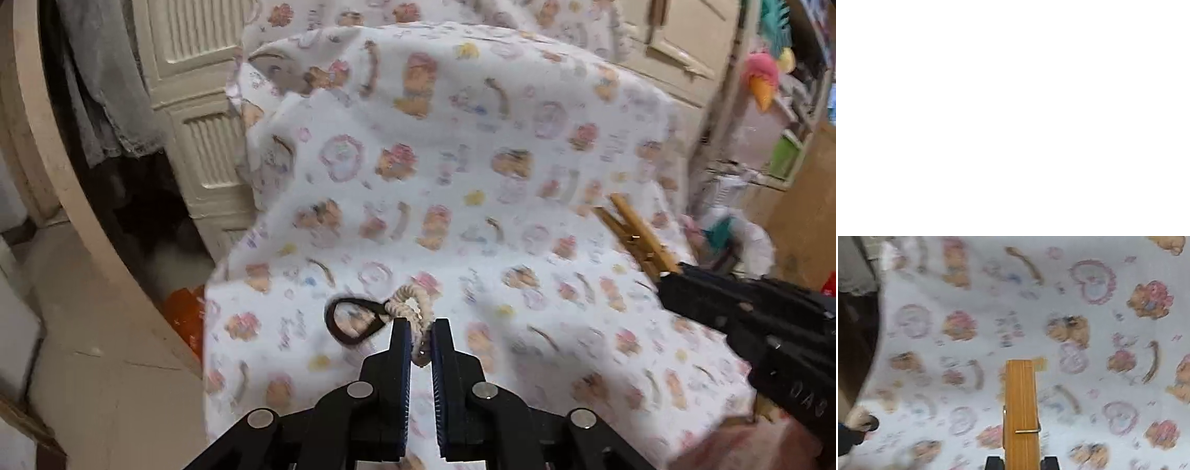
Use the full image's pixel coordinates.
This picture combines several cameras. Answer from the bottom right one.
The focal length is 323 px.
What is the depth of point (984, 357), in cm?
30.1
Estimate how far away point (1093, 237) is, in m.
0.20
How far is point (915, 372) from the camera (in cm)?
32.0
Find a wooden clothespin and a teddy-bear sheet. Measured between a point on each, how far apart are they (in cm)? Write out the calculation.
Wooden clothespin: pixel (1022, 428), depth ≈ 12.6 cm
Teddy-bear sheet: pixel (1129, 354), depth ≈ 24.7 cm
Offset across the image ≈ 9.5 cm
Depth offset = 24.7 - 12.6 = 12.1 cm
Total distance = √(offset across the image² + depth offset²) = √(9.5² + 12.1²) = 15.4 cm
